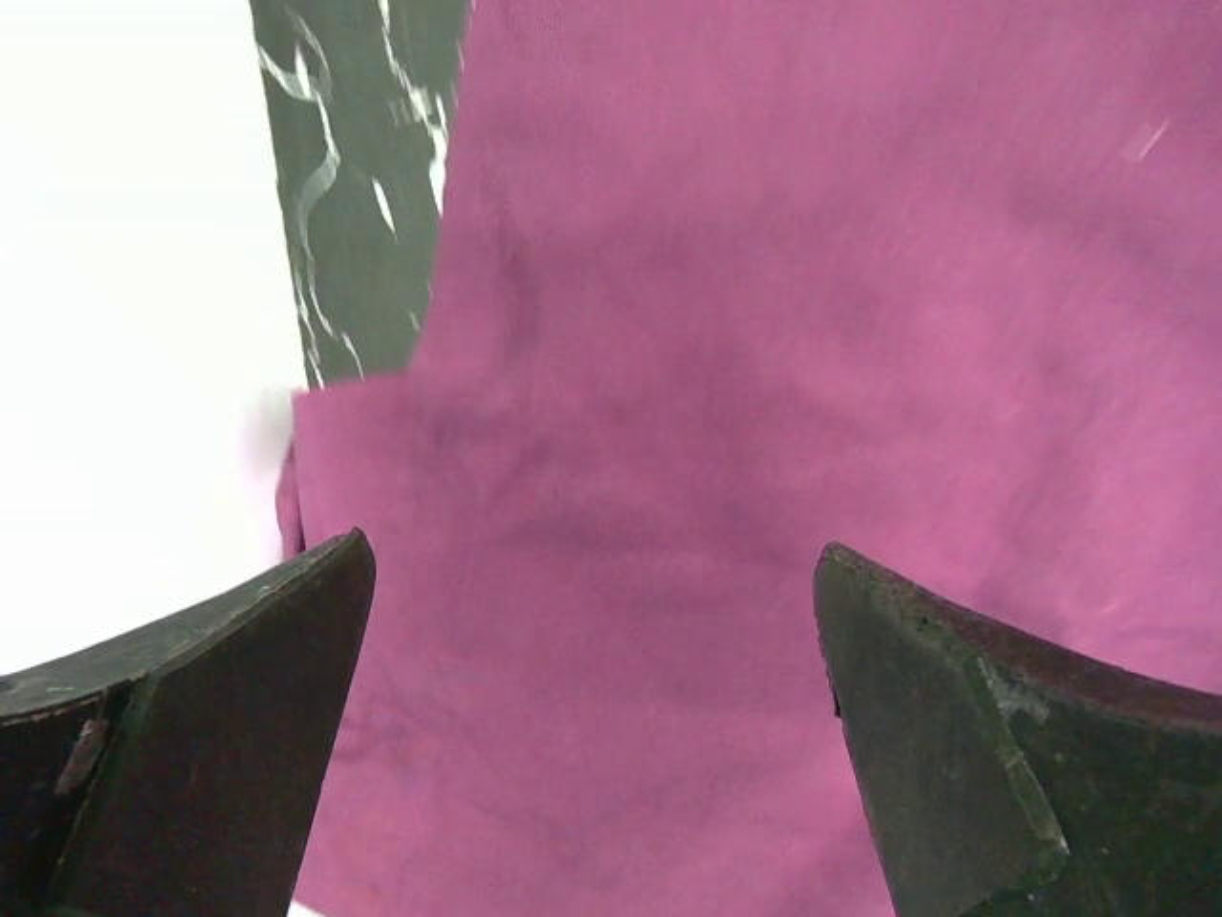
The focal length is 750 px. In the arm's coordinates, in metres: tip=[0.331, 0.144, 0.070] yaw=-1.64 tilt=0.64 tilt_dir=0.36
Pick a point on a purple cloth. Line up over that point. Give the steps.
Purple cloth: at (804, 272)
Spot straight below the gripper: (658, 471)
Error right in the picture ~ 0.035 m
Error up in the picture ~ 0.054 m
Picture right, in the arm's axes = (cos(yaw), sin(yaw)) = (cos(-1.64), sin(-1.64)) = (-0.069, -0.998)
Picture up, in the arm's axes = (-sin(yaw), cos(yaw)) = (0.998, -0.069)
Move = error right * picture right + error up * picture up = 0.035 * (-0.069, -0.998) + 0.054 * (0.998, -0.069) = (0.051, -0.039) m
Goal = tip + move = (0.331, 0.144) + (0.051, -0.039) = (0.382, 0.105) m
Distance to move = sqrt(0.051**2 + (-0.039)**2) = 0.064 m
Lined up before the move (within 0.02 m)? 0.064 >= 0.02, so no
